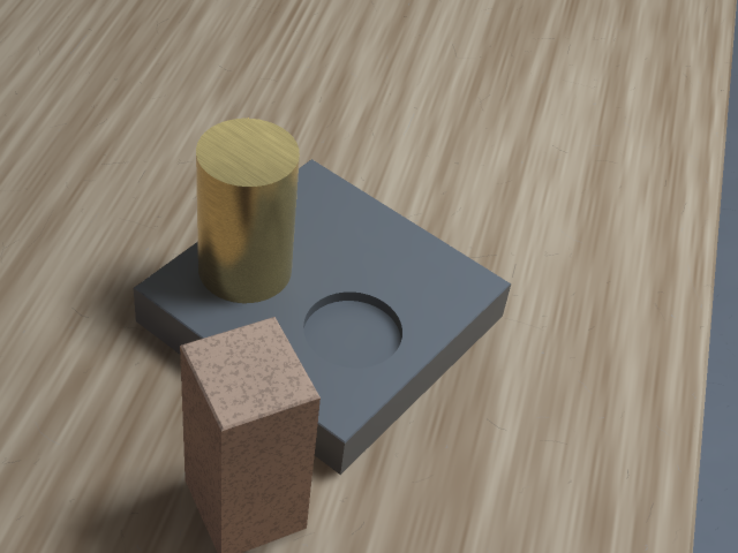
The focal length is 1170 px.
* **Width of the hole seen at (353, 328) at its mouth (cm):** 4.2 centimetres
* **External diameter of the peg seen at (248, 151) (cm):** 4.0 centimetres
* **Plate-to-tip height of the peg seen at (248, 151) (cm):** 6.7 centimetres
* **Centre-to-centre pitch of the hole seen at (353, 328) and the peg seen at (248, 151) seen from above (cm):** 5.6 centimetres
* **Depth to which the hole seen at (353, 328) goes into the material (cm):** 0.6 centimetres
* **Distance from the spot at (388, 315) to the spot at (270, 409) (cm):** 13.3 centimetres
